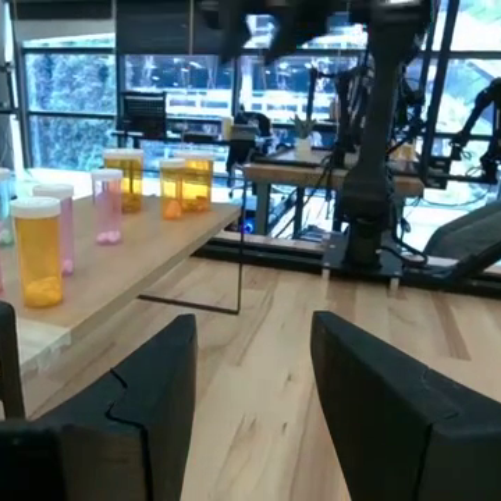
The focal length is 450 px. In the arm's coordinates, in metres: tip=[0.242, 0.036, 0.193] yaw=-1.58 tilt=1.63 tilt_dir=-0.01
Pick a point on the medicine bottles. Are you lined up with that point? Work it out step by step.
Medicine bottles: pixel (38, 251)
Going straight down, the gripper lands: below the picture
Error right in the picture: about -0.107 m
Error up in the picture: about 0.145 m
Picture right, in the arm's axes = (cos(yaw), sin(yaw)) = (cos(-1.58), sin(-1.58)) = (-0.009, -1.000)
Picture up, in the arm's axes = (-sin(yaw), cos(yaw)) = (1.000, -0.009)
Move = error right * picture right + error up * picture up = -0.107 * (-0.009, -1.000) + 0.145 * (1.000, -0.009) = (0.146, 0.106) m
Target = tip + move = (0.242, 0.036) + (0.146, 0.106) = (0.388, 0.142) m
Length of the move = sqrt(0.146^2 + 0.106^2) = 0.180 m
Lined up (within 0.02 m)? 0.180 >= 0.02, so no
